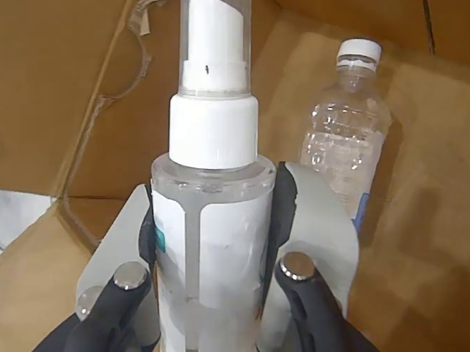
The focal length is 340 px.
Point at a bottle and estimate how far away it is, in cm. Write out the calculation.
Location: (212, 186)
Endpoints: (152, 195), (271, 195)
Size in the image = 271 - 152 = 119 px
Real size: about 3.6 cm
Distance from the camera = focal length * real size / size in the image = 340 * 3.6 / 119 = 10.3 cm
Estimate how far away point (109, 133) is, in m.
0.264
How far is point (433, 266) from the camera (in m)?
0.242
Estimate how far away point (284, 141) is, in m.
0.319
